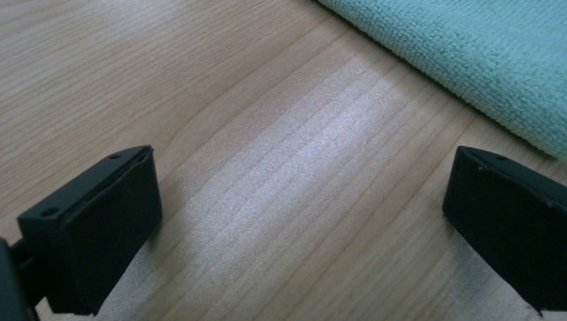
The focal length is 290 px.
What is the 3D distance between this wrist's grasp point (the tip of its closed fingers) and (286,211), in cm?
2.3

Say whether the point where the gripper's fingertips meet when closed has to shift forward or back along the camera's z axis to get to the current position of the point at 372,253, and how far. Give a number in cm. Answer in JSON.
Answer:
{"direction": "back", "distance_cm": 2.0}

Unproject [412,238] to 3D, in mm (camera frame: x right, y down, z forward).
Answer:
(42, 25, 93)

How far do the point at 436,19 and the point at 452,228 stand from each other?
3.15 inches

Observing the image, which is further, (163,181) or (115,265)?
(163,181)

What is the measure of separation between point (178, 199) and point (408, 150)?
0.272ft

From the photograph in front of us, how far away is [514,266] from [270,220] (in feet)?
0.210

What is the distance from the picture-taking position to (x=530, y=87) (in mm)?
100

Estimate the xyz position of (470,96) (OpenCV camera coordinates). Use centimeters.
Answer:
(7.1, -2.4, 11.0)

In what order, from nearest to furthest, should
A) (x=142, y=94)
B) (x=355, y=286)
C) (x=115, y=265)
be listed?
(x=115, y=265) → (x=355, y=286) → (x=142, y=94)

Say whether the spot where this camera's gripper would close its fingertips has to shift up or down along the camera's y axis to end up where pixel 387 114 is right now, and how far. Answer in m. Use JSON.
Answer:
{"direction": "up", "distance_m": 0.020}

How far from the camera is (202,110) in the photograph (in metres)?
0.111

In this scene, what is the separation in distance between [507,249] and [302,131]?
6.8 centimetres

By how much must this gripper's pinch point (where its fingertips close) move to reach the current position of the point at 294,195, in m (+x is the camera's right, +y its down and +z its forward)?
(-0.006, 0.010, -0.013)

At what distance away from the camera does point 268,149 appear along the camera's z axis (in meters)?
0.105

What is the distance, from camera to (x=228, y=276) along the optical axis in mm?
88

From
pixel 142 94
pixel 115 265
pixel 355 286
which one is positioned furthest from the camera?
pixel 142 94

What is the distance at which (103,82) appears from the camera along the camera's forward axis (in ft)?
0.379

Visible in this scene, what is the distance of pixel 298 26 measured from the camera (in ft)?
0.421

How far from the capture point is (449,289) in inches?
3.44

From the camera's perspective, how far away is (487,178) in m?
0.071

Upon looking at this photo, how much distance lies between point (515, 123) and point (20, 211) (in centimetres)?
17.4

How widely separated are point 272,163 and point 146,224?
4.4cm

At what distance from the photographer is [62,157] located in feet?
0.338

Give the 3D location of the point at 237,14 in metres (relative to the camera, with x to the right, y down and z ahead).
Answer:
(-0.021, -0.066, 0.131)

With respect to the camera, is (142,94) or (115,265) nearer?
(115,265)
